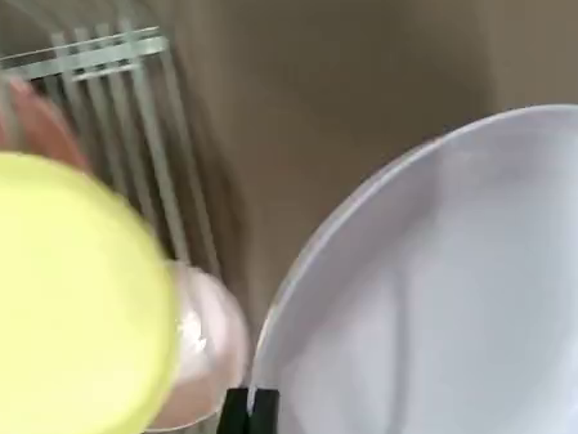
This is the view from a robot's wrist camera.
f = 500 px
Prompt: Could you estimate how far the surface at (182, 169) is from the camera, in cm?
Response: 44.1cm

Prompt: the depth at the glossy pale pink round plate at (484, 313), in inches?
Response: 7.3in

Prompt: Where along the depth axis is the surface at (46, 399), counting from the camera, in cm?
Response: 29.5cm

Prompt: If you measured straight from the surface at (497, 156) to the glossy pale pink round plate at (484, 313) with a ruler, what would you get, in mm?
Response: 61mm

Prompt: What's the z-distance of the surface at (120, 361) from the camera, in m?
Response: 0.288m

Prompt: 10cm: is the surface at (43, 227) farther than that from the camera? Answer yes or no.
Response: yes

